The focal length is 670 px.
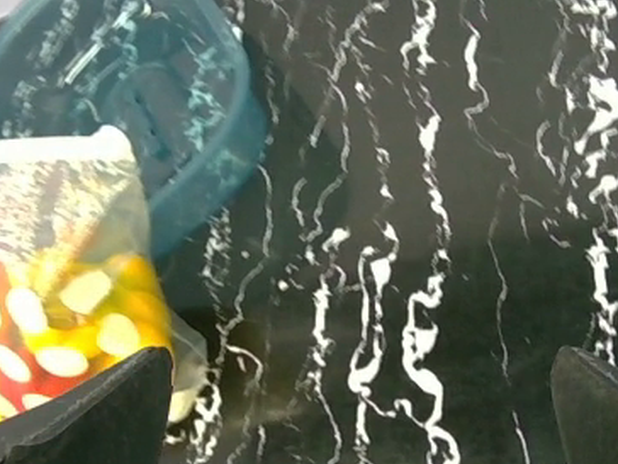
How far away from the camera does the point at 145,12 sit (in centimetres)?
74.4

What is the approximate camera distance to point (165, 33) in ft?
2.326

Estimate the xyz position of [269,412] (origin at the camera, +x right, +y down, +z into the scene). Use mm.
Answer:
(-27, 125, 458)

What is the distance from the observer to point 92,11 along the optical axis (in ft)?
2.482

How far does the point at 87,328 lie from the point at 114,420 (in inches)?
12.35

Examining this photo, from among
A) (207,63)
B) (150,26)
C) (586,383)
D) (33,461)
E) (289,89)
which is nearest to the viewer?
(33,461)

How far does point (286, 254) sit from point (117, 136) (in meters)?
0.181

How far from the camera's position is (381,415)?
0.415 meters

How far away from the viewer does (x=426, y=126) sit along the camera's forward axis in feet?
1.617

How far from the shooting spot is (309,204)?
20.39 inches

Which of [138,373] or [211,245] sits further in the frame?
[211,245]

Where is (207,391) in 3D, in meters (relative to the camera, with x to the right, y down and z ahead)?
(-0.074, 0.118, 0.492)

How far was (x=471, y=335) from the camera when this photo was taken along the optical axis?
0.408 m

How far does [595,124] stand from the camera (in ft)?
1.394

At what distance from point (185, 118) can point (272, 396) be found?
293 millimetres

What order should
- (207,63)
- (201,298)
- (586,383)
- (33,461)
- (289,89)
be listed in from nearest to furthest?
(33,461) < (586,383) < (201,298) < (289,89) < (207,63)

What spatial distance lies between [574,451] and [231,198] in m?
0.450

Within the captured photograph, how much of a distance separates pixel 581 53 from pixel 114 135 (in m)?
0.313

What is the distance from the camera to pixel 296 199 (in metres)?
0.527

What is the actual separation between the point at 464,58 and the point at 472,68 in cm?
1.3

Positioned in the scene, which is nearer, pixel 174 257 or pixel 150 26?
pixel 174 257

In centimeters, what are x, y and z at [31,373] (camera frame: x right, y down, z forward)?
(-17.4, 8.9, 42.8)

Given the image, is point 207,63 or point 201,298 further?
point 207,63
